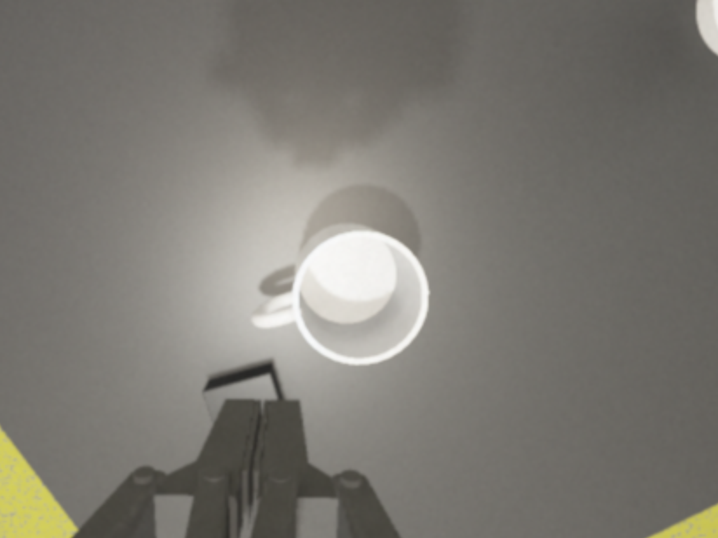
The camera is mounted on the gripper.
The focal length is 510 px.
Q1. I need to know which of the surface at <717, 255> and the surface at <295, 28> is farther from the camera.
A1. The surface at <717, 255>.

Q2. Along the viewing direction, how far away is the surface at <203, 96>?
A2. 417mm.

Q3. Which object has the greater depth, the surface at <366, 6> or the surface at <575, 511>?
A3. The surface at <575, 511>.

Q4. What's the range from the camera to the mug at pixel <352, 295>?
A4. 451mm.

Q5. Give me the range from the camera to the surface at <473, 221>.
A5. 458mm.

Q6. Checking: how far is the surface at <689, 211> from my camera right now?
A6. 478mm.

